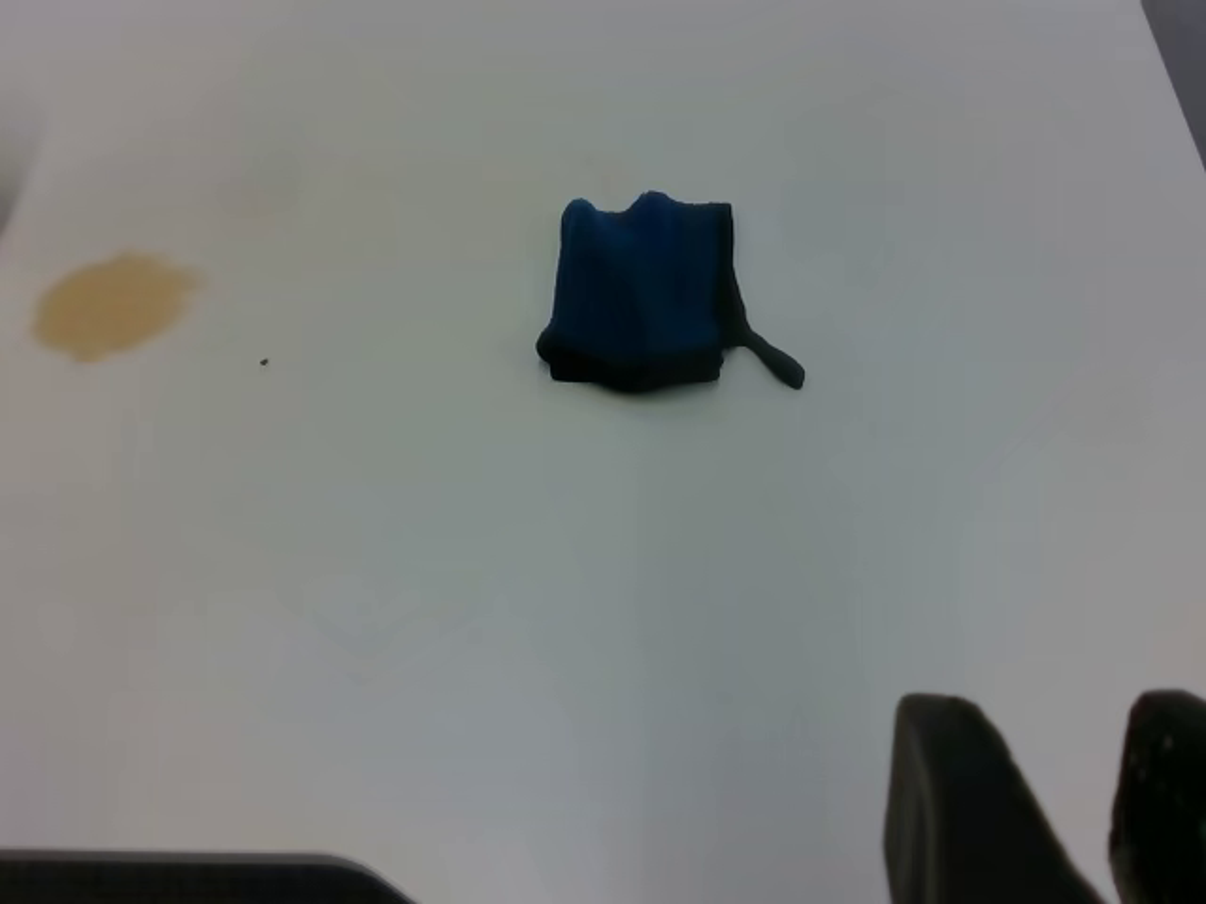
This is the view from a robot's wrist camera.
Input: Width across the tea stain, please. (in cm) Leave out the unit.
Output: 8.6
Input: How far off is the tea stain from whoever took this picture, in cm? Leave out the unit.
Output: 60.8
